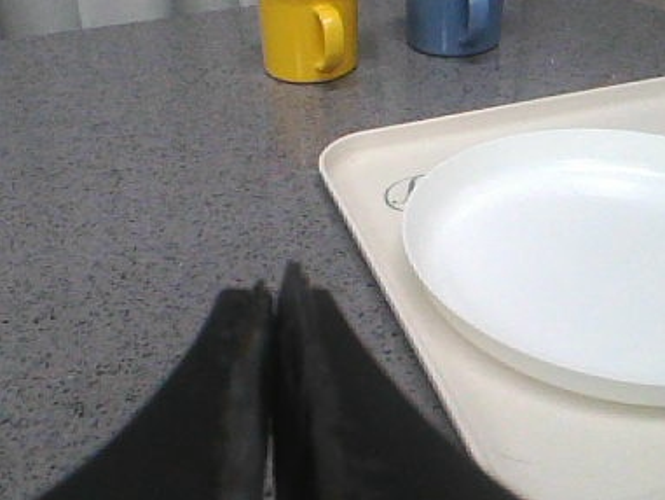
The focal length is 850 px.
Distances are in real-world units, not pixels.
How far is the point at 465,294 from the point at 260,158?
6.67 inches

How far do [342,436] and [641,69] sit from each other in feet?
1.84

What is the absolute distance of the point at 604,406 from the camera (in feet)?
1.10

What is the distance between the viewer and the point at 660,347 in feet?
1.18

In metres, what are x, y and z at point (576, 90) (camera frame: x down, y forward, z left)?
(-0.104, 0.561, -0.158)

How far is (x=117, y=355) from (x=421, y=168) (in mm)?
203

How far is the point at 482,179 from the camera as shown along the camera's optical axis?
17.97 inches

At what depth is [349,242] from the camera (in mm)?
430

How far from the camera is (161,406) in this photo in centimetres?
8.9

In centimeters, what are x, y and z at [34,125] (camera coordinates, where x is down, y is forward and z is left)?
(-8.2, 55.5, 19.8)

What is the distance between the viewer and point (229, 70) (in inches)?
24.17

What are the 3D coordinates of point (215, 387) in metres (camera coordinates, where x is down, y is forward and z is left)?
(0.015, 0.094, 0.013)

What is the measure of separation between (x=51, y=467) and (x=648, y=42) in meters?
0.50

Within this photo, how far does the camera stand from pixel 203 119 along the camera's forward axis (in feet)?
1.80

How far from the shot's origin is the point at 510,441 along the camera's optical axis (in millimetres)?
323

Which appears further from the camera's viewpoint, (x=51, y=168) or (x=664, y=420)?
(x=51, y=168)

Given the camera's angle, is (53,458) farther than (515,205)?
No

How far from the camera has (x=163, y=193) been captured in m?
0.47

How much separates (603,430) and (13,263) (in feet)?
0.92

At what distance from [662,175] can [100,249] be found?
0.950 ft

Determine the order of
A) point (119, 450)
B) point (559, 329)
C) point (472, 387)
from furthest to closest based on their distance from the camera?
point (559, 329)
point (472, 387)
point (119, 450)

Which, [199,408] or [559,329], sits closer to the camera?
[199,408]

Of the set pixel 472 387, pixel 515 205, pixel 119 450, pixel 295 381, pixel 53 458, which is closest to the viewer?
pixel 119 450
